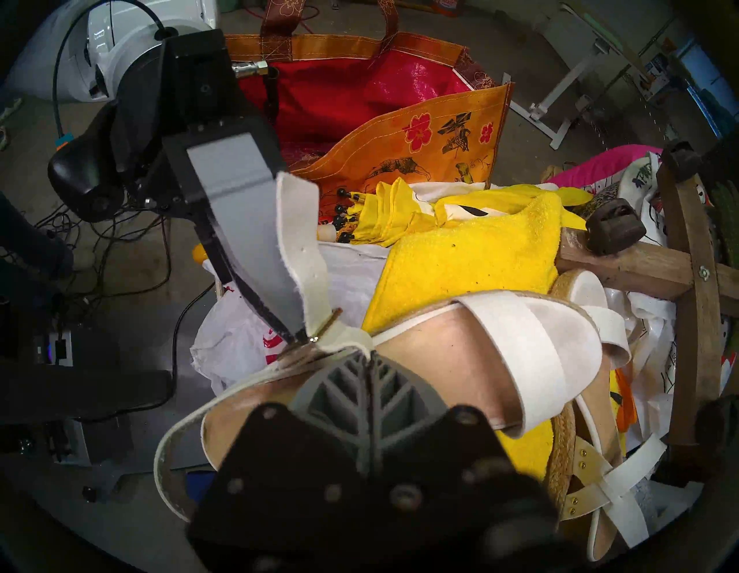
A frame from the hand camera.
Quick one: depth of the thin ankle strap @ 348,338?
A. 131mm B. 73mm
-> A. 131mm
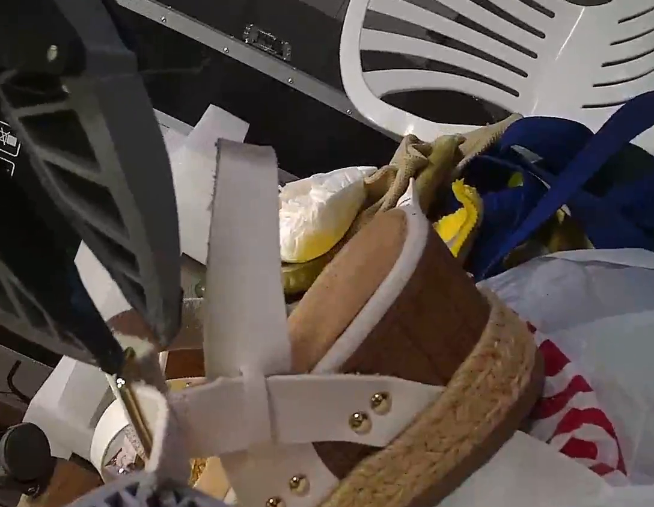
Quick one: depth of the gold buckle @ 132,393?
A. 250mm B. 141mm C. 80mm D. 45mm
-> B. 141mm
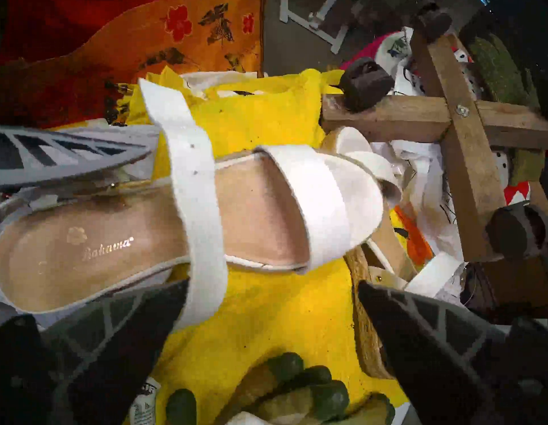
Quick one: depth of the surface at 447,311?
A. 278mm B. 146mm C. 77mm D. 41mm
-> C. 77mm
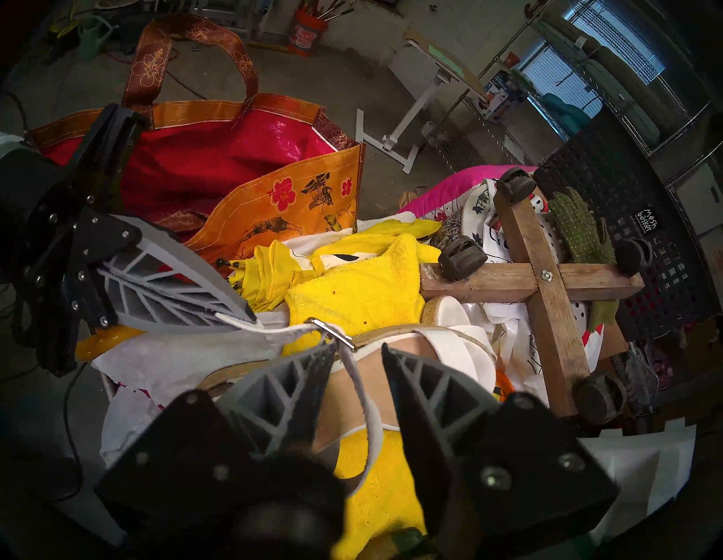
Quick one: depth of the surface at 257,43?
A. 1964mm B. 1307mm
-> A. 1964mm
